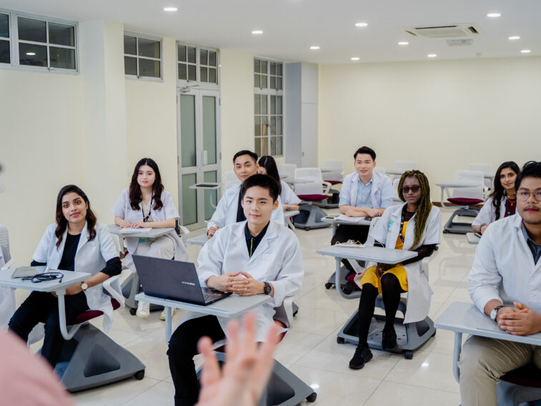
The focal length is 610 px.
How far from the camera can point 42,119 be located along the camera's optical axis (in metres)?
7.20

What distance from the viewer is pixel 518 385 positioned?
122 inches

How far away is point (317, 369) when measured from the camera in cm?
430

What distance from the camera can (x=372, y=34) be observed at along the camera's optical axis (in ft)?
29.4

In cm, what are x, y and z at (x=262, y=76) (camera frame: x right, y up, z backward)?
(-16, 252, -1209)

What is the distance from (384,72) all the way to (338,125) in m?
1.56

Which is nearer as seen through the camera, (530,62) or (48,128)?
(48,128)

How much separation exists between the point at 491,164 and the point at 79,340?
10.3 m

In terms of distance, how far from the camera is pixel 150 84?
8.73 meters

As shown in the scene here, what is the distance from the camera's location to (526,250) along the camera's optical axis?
126 inches

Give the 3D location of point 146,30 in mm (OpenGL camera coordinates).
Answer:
(-1682, 2347, -8256)

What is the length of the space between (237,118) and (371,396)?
7.75 metres

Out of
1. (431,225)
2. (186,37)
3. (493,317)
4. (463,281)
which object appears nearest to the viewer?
(493,317)

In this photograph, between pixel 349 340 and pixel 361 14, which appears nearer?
pixel 349 340

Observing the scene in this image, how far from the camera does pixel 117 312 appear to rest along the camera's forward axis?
558cm

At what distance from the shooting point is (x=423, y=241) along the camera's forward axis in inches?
185

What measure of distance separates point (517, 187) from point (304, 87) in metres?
10.0

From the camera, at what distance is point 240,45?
10041mm

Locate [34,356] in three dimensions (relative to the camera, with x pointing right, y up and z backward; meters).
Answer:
(-0.19, -0.13, -0.50)

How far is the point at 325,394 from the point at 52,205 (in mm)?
4820

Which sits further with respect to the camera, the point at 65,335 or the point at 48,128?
the point at 48,128

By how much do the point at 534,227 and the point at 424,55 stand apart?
940cm

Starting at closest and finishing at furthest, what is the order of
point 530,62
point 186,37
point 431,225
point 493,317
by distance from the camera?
point 493,317 → point 431,225 → point 186,37 → point 530,62
